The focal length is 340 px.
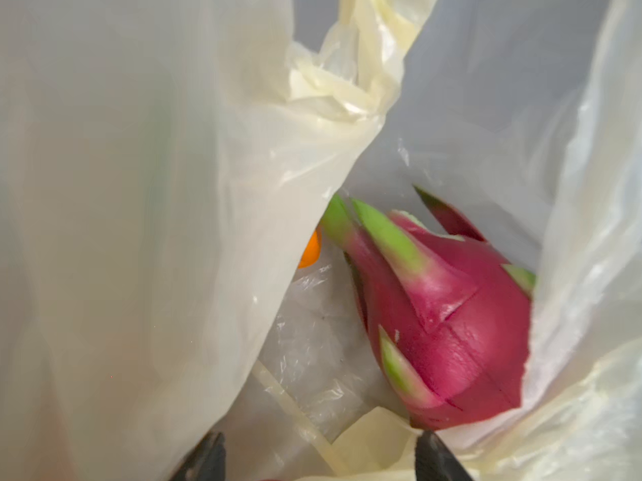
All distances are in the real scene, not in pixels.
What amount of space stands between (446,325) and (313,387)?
0.106m

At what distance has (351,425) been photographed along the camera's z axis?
20.6cm

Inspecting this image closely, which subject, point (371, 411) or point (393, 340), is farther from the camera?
point (371, 411)

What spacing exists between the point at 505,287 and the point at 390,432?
0.104 metres

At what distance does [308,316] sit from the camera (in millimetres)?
226

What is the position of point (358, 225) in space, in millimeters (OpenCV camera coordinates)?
(18, -6, 165)

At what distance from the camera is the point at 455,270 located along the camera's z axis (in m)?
0.147

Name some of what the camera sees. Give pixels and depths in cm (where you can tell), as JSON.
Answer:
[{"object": "dragon fruit", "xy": [452, 328], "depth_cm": 14.3}, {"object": "orange", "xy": [310, 254]}]

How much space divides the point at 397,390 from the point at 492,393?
0.040 metres

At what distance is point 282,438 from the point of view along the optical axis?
0.673ft

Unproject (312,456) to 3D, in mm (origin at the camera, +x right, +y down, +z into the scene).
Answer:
(-5, 123, 201)

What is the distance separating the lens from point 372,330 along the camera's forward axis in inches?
6.68

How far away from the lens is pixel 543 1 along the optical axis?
0.296 meters

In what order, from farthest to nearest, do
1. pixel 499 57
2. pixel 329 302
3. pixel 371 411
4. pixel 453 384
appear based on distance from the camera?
1. pixel 499 57
2. pixel 329 302
3. pixel 371 411
4. pixel 453 384

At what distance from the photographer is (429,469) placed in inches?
3.16

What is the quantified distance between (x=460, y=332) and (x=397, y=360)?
0.029 m

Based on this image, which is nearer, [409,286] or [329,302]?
[409,286]

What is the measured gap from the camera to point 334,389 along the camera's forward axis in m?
0.213
